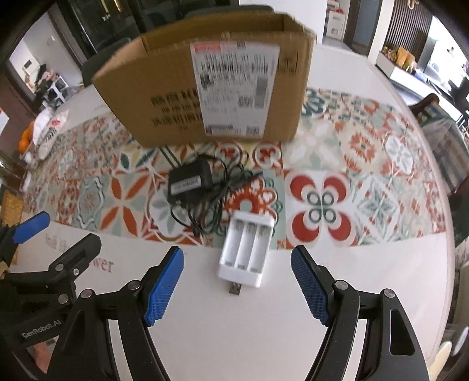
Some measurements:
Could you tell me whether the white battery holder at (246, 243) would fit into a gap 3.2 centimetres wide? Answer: Nope.
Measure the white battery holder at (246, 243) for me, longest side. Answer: 7.5 centimetres.
